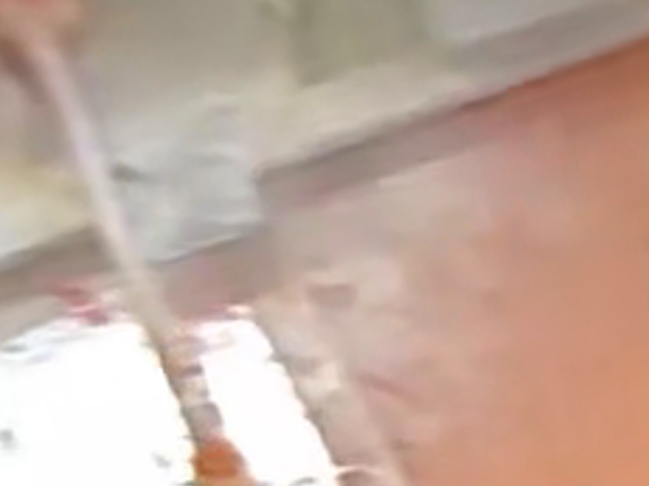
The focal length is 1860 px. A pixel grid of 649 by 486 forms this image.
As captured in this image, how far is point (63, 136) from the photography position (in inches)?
13.22

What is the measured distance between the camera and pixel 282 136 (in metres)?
0.336

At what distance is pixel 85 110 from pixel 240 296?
0.044 meters

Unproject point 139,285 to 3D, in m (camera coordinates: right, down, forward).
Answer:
(-0.032, 0.007, 0.330)

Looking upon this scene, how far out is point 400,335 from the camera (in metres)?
0.342

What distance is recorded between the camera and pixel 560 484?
330 mm

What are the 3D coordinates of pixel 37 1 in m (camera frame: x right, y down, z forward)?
(-0.050, -0.042, 0.340)

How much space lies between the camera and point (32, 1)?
339 mm

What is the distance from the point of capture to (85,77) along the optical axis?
33.9 cm

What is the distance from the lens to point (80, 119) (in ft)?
1.101

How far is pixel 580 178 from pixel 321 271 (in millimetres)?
51

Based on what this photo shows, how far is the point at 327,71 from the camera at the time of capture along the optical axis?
0.336 meters

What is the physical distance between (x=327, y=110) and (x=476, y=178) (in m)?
0.034

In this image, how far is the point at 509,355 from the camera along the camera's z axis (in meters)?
0.338

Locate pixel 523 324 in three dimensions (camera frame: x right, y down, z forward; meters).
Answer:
(0.036, 0.015, 0.339)
